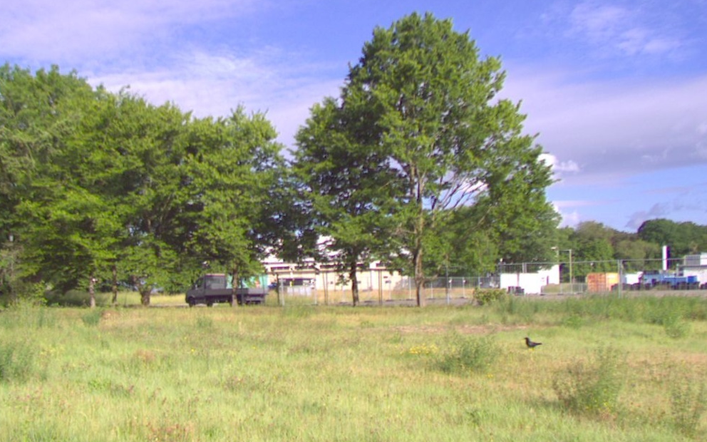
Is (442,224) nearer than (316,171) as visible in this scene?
Yes

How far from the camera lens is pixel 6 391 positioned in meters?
8.49

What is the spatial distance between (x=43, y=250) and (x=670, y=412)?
35457mm

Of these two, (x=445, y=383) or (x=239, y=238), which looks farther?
(x=239, y=238)

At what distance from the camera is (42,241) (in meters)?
34.0

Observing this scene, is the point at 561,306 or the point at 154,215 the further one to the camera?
the point at 154,215

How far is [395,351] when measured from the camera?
13.5 meters

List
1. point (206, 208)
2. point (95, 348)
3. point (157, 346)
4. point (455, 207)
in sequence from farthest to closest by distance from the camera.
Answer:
point (206, 208)
point (455, 207)
point (157, 346)
point (95, 348)

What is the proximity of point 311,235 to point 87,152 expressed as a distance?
41.9 ft

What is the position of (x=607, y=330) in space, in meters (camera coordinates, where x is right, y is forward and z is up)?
(6.27, 19.03, -2.71)

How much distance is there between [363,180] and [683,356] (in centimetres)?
1898

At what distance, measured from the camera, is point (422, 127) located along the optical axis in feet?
85.7

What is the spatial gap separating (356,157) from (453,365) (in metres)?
17.1

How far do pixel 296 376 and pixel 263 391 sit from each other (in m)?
1.35

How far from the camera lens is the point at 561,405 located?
27.6 feet

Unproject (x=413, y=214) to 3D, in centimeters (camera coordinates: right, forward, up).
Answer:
(232, 2963, 20)

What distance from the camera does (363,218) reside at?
28747mm

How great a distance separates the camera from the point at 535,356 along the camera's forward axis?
43.4 feet

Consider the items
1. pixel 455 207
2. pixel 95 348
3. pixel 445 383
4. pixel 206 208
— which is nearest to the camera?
pixel 445 383

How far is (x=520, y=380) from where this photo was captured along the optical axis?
1050cm

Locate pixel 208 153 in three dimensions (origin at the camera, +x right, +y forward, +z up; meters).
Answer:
(-7.13, 34.75, 3.27)

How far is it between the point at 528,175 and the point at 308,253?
401 inches

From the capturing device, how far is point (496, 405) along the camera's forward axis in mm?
8716
